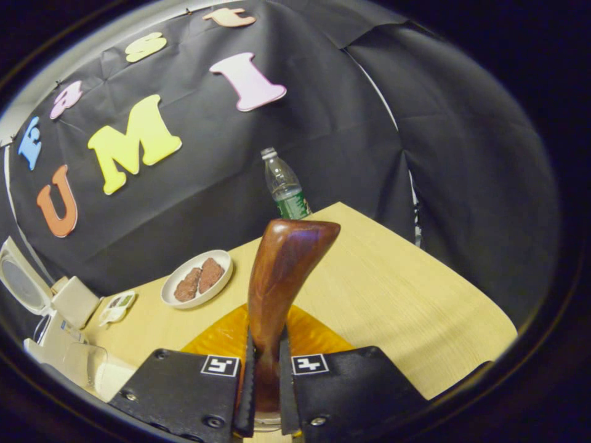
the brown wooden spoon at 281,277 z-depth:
7.6 centimetres
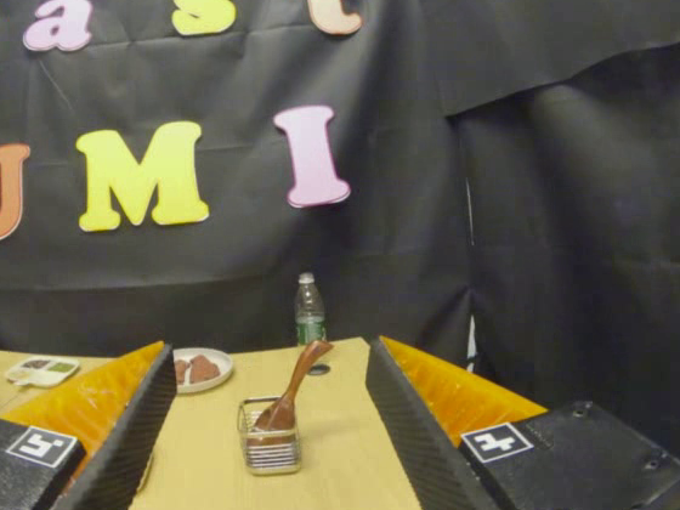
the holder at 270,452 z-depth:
42.0 centimetres
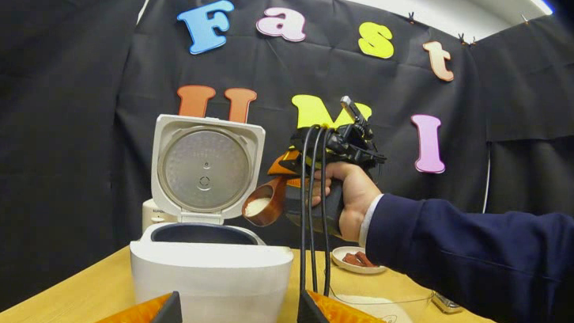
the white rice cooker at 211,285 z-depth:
24.4 centimetres
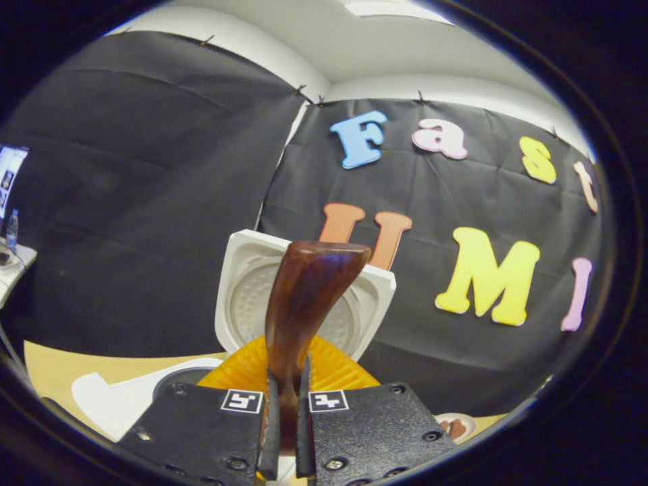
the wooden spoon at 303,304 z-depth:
7.9 centimetres
